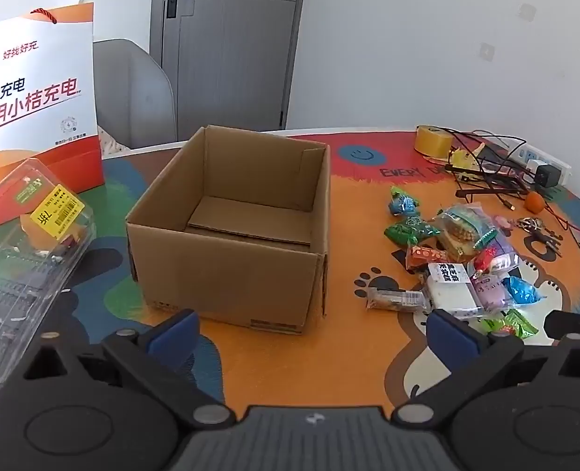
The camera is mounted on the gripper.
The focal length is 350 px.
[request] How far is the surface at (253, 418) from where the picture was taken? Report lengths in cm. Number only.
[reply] 5.9
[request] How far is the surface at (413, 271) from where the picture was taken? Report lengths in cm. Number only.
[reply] 37.2
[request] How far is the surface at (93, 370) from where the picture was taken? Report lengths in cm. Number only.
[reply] 7.9
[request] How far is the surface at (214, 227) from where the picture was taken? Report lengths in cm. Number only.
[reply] 39.9
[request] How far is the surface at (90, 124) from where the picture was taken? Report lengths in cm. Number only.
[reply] 40.7
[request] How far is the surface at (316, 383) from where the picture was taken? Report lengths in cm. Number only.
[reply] 26.7
